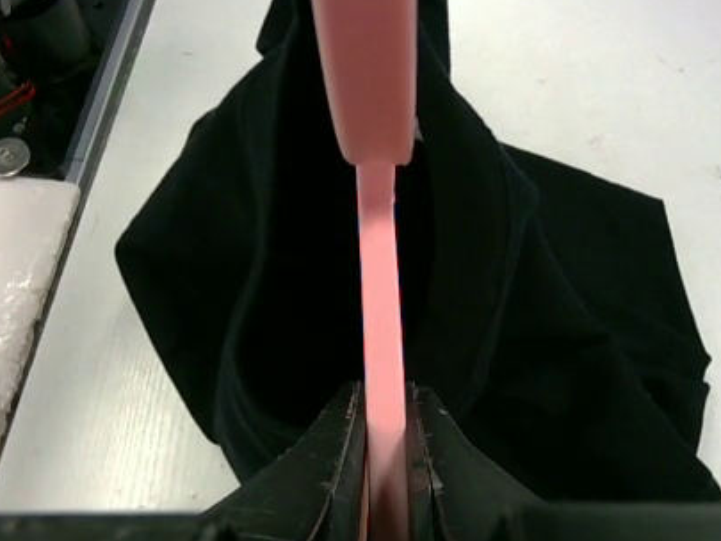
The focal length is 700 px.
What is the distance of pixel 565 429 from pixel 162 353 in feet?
0.677

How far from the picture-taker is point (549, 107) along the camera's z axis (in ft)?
1.611

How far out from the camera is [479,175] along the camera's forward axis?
209 millimetres

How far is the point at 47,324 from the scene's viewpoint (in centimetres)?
40.9

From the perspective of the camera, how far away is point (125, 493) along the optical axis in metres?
0.365

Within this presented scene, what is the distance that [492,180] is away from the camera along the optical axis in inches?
8.34

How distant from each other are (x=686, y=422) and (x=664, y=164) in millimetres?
186

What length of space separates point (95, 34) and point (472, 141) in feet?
1.303

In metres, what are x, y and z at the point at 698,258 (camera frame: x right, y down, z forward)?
(0.214, -0.007, 0.435)

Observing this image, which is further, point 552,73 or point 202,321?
point 552,73

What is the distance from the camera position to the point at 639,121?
0.486 metres

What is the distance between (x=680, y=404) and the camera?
37.4 centimetres

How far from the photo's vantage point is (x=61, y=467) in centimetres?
37.0

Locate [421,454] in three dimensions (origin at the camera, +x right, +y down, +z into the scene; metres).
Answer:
(0.009, 0.027, 0.102)

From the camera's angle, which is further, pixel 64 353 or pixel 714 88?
pixel 714 88

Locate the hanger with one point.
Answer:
[360,22]

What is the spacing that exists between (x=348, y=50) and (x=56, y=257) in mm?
368

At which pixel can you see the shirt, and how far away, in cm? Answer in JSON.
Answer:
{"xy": [570, 324], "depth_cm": 36.0}

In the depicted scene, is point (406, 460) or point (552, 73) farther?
point (552, 73)
